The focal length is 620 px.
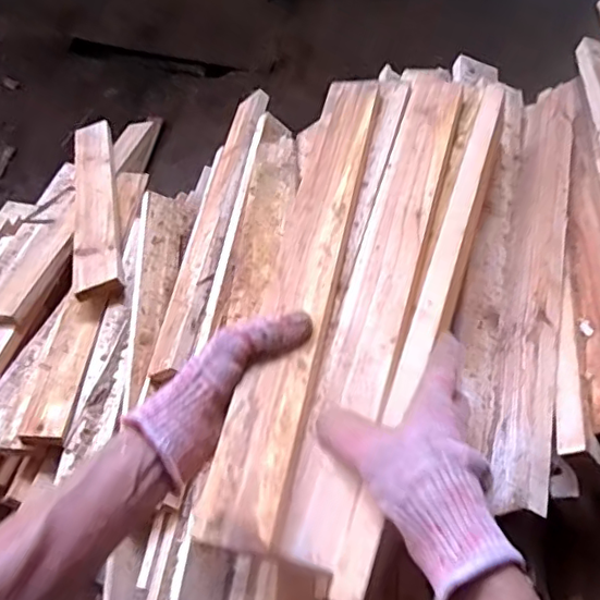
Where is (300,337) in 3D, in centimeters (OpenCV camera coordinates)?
(0.0, 2.7, 44.9)

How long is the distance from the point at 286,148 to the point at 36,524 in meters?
0.592

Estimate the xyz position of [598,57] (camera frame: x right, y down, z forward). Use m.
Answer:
(0.333, -0.271, 0.689)

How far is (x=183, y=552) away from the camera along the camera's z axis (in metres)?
0.622

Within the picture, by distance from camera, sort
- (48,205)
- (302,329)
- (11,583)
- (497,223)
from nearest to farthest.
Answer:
(11,583)
(302,329)
(497,223)
(48,205)

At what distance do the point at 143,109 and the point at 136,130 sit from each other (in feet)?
3.854

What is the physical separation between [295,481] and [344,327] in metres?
0.127

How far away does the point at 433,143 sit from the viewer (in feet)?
1.952

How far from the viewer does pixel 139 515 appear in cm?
41.3

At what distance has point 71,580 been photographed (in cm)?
38.2

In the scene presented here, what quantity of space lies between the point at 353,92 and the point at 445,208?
193mm

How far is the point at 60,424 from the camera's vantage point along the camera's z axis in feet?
2.374

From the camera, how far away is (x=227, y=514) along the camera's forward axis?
385 mm

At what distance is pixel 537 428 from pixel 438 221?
0.189m

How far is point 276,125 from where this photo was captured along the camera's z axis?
92.4cm

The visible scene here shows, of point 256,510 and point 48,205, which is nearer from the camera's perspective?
point 256,510

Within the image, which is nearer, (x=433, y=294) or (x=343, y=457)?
(x=343, y=457)

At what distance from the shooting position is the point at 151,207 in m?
0.854

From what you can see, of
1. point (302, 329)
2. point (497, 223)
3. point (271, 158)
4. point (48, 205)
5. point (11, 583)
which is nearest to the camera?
point (11, 583)

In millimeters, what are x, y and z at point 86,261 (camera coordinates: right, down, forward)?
(-291, -52, 843)

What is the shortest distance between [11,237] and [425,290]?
0.777 metres

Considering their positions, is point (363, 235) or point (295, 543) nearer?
point (295, 543)

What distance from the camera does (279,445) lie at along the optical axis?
40.6 cm
